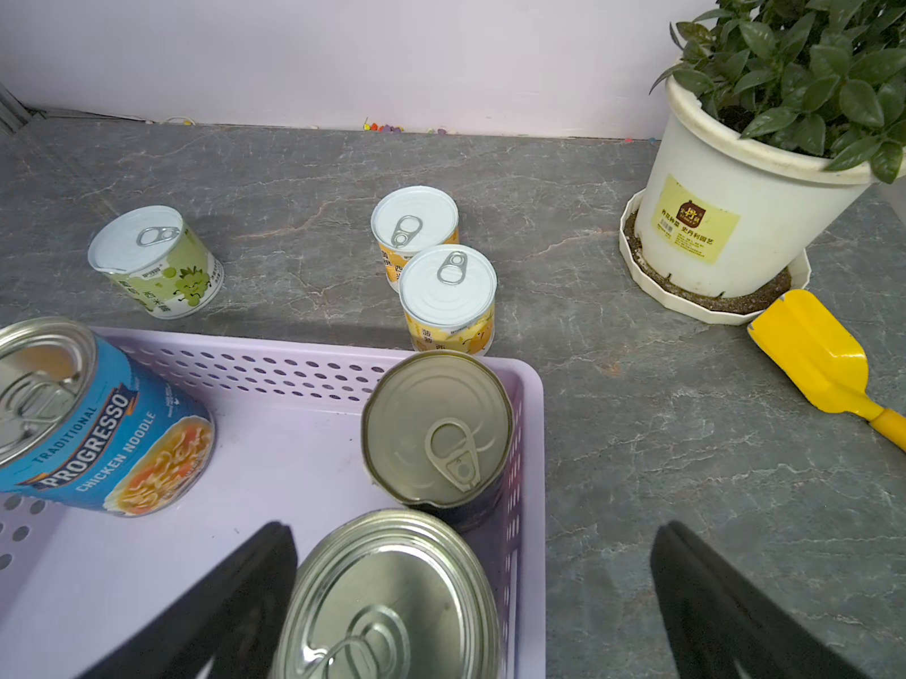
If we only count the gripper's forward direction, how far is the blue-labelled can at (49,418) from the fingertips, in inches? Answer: 3.4 in
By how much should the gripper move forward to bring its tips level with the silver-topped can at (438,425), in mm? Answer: 82 mm
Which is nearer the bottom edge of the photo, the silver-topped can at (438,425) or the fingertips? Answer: the fingertips
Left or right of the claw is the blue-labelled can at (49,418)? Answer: left
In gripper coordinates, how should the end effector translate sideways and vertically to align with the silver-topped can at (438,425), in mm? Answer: 16 mm to the left; 32 mm down
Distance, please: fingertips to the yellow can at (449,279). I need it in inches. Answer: 8.5 in
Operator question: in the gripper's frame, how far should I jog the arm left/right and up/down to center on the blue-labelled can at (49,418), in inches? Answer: 8.3 in to the left; 1.3 in down
